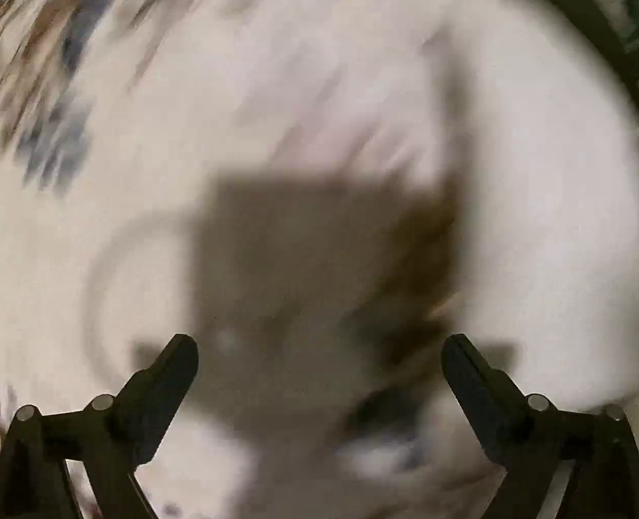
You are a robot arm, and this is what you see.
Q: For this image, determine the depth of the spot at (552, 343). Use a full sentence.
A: Seen from the camera, the spot at (552, 343) lies at a depth of 8.2 inches.
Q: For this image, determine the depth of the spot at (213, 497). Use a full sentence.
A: Seen from the camera, the spot at (213, 497) lies at a depth of 6.0 inches.
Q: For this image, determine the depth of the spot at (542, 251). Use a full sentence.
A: Seen from the camera, the spot at (542, 251) lies at a depth of 8.4 inches.
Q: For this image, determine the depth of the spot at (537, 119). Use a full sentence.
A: Seen from the camera, the spot at (537, 119) lies at a depth of 8.9 inches.
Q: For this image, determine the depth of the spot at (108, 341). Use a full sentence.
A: Seen from the camera, the spot at (108, 341) lies at a depth of 6.3 inches.
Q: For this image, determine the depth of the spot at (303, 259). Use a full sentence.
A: Seen from the camera, the spot at (303, 259) lies at a depth of 7.2 inches.
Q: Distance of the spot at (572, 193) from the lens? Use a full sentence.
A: The range from the camera to the spot at (572, 193) is 9.0 inches.
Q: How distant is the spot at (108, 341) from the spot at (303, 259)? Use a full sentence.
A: The spot at (108, 341) lies at a distance from the spot at (303, 259) of about 5.3 inches.
